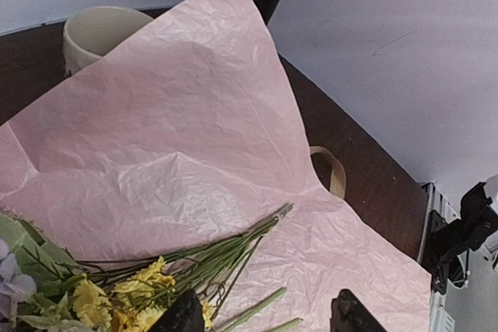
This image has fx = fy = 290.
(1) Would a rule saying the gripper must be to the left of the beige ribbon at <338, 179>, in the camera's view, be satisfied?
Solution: yes
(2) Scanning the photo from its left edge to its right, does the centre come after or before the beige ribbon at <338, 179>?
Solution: before
